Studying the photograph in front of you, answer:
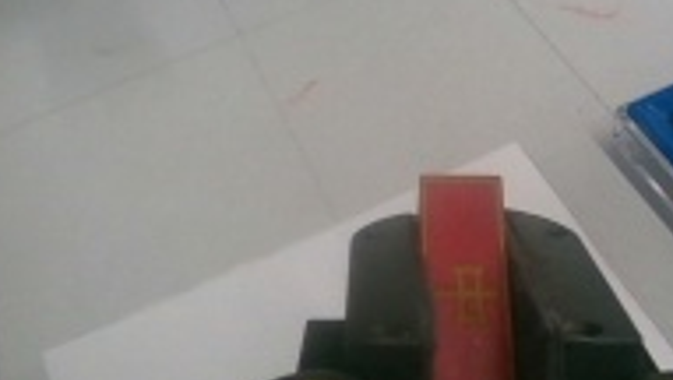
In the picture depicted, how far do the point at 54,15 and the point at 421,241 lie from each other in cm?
25.7

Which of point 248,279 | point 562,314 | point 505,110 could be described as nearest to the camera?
point 562,314

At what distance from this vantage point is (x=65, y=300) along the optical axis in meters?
0.233

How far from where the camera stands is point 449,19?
0.896ft

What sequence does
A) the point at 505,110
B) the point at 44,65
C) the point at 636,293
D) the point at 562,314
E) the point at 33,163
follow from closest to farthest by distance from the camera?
the point at 562,314, the point at 636,293, the point at 505,110, the point at 33,163, the point at 44,65

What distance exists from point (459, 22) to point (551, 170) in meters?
0.072

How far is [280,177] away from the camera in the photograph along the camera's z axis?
245 millimetres

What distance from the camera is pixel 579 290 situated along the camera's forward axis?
0.271 feet

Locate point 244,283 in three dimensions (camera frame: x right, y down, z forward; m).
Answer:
(-0.026, 0.027, 0.221)

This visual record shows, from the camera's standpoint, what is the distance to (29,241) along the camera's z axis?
9.79 inches

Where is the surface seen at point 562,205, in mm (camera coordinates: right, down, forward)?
(65, 5, 216)

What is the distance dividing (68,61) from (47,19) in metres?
0.029

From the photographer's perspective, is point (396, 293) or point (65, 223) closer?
point (396, 293)

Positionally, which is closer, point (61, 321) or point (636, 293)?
point (636, 293)

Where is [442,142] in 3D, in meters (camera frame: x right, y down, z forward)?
(0.034, -0.015, 0.242)

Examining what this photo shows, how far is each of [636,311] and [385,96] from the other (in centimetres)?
10.9

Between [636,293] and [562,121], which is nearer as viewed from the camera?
[636,293]

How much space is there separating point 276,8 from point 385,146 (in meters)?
0.081

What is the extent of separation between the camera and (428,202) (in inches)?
4.15

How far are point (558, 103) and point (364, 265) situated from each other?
0.549ft

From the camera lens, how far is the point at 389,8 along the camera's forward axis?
28.2cm

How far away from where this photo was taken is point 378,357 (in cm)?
7.6

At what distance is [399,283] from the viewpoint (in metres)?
0.088
